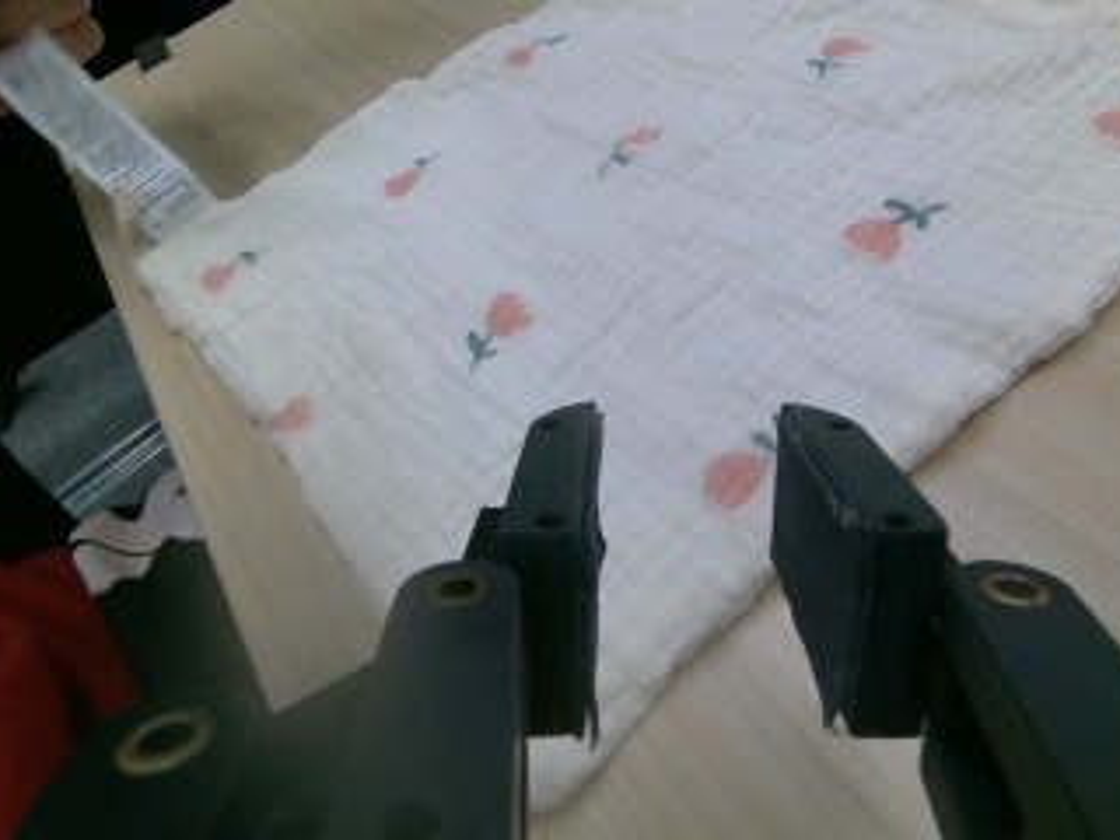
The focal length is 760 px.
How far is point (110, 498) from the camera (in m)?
1.277
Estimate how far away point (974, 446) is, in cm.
16.2
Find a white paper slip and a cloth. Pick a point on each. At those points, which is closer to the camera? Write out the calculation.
White paper slip: pixel (36, 78), depth: about 30.5 cm
Cloth: pixel (701, 211), depth: about 23.2 cm
Depths: 23.2 < 30.5
Answer: cloth
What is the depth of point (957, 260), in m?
0.193
